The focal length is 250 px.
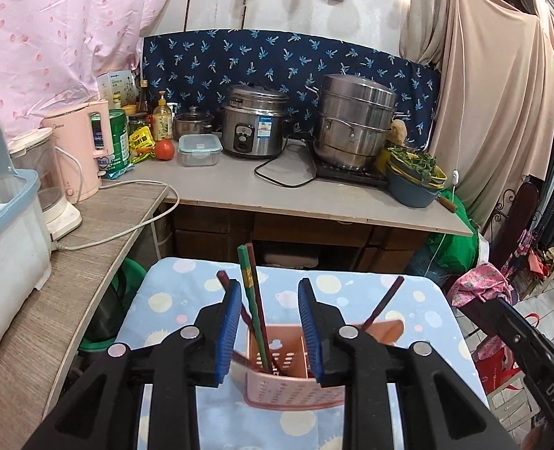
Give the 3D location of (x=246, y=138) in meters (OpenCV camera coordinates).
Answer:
(-0.108, -0.306, 0.836)

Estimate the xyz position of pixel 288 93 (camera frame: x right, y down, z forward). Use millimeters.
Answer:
(58, -597, 1019)

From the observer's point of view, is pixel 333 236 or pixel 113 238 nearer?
pixel 113 238

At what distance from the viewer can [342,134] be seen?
77.0 centimetres

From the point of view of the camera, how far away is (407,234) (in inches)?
34.21

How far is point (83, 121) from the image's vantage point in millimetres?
432

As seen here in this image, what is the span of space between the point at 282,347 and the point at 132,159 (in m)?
0.813

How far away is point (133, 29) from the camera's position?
65.1 cm

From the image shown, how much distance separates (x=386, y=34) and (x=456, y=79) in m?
0.425

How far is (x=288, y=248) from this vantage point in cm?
119.0

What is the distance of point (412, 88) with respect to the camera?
0.923m

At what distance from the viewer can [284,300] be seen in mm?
456

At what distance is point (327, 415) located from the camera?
0.277 m

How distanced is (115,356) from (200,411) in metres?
0.302

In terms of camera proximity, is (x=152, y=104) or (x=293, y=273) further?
(x=152, y=104)

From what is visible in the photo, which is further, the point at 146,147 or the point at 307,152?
the point at 307,152

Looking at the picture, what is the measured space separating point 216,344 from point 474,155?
1.460m
